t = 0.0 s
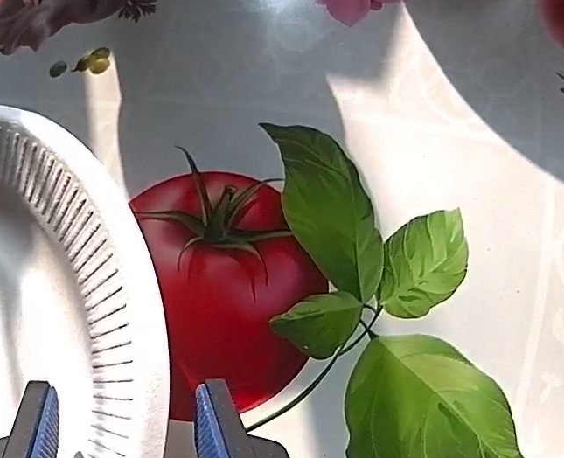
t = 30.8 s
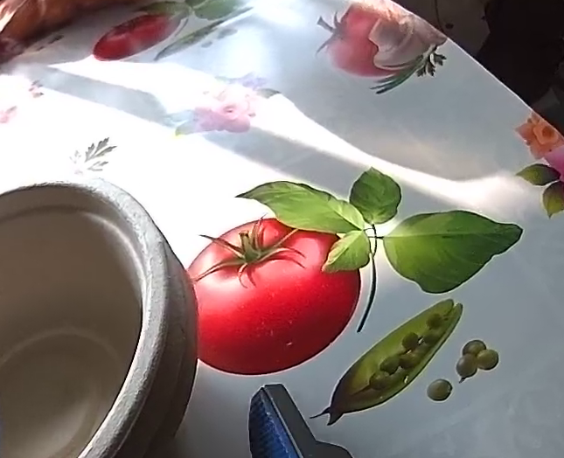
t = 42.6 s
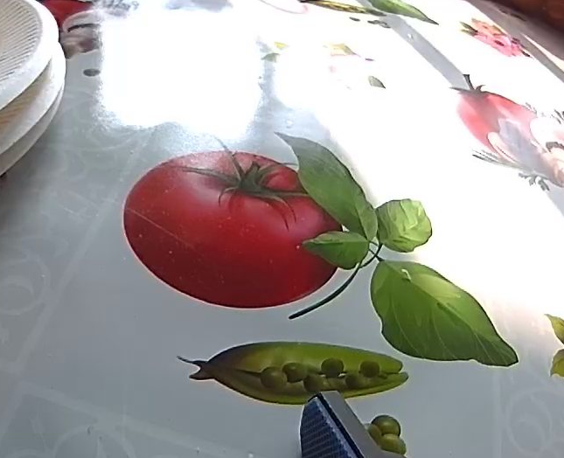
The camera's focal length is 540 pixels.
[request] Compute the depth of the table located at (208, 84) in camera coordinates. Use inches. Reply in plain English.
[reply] 8.7 inches, roughly.
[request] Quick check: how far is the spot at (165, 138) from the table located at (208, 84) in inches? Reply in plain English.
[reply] Approximately 1.7 inches.
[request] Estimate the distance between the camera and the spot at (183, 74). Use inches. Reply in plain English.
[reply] The depth is 8.8 inches.
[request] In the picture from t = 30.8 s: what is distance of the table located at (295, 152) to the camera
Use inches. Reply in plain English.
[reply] I'd say 9.4 inches.
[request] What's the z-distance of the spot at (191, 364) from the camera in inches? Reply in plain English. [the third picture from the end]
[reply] Estimated at 5.2 inches.
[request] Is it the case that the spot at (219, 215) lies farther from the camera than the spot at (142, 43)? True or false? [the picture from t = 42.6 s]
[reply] False
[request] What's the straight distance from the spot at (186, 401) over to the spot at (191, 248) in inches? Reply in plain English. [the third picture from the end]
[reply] Approximately 1.6 inches.
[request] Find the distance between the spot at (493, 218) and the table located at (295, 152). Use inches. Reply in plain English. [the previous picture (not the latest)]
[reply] Roughly 3.6 inches.
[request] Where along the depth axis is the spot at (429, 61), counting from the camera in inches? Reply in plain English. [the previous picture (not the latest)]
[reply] Roughly 10.0 inches from the viewpoint.
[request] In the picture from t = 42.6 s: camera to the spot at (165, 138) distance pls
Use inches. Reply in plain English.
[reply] 7.5 inches from the camera.
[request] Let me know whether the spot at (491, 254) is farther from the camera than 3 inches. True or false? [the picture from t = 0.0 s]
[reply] True
